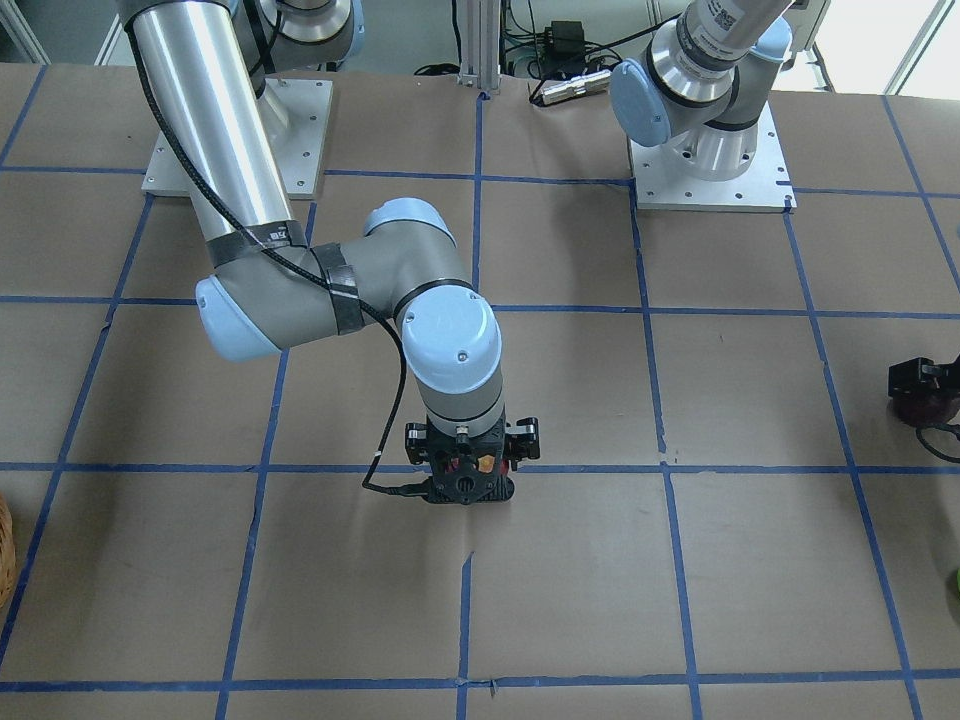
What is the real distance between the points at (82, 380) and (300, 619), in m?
0.431
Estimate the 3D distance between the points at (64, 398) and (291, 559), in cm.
36.7
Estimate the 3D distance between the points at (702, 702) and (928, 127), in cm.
103.2
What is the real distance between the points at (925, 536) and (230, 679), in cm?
80.3
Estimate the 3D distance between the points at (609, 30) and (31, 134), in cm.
178.8
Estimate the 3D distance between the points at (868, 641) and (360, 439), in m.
0.630
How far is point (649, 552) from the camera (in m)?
0.808
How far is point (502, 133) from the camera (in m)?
1.146
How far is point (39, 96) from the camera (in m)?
1.140
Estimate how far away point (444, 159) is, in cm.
110.2
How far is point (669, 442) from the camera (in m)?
0.881
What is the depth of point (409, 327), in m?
0.536
